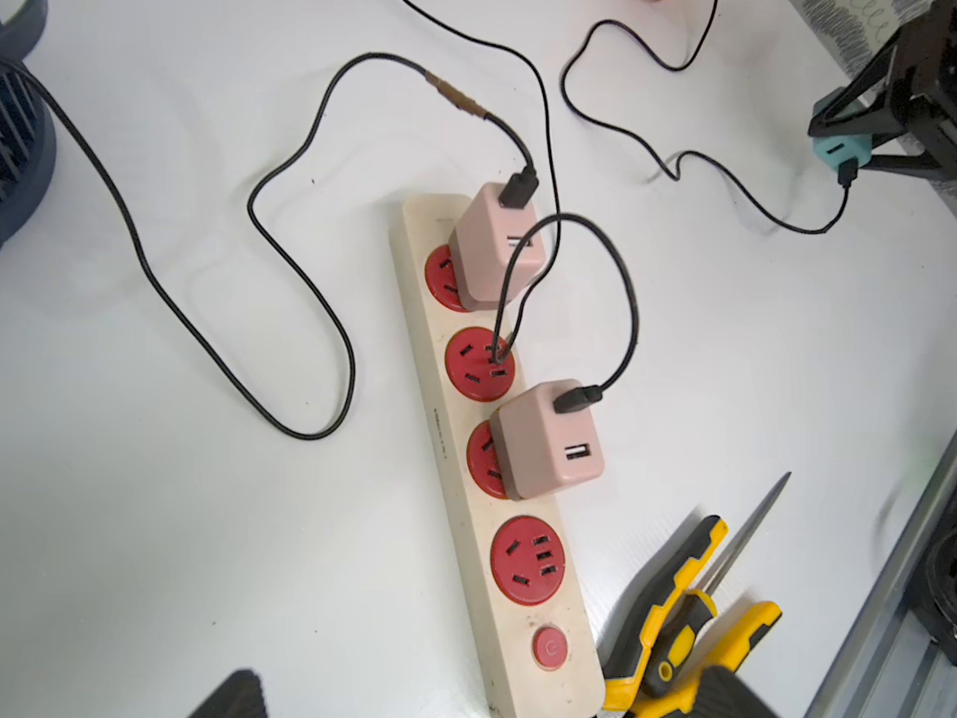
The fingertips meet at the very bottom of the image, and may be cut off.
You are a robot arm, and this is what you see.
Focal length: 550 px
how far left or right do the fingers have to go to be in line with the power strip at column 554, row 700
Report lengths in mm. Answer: Something like 31 millimetres to the right.
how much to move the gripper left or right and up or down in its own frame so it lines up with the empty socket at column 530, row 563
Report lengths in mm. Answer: In the tool frame, pointing the fingers straight at the empty socket at column 530, row 563 calls for a shift of 22 millimetres to the right and 86 millimetres down.
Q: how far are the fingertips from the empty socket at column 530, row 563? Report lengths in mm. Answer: Approximately 151 millimetres.
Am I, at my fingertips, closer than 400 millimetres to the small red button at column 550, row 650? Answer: yes
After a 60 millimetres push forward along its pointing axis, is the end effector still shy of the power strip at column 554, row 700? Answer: yes
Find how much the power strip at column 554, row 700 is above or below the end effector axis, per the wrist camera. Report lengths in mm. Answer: Shift 125 millimetres down to line up.
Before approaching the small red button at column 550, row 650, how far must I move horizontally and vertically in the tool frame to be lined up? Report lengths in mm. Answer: It's 29 millimetres to the right and 111 millimetres down in the gripper's frame.
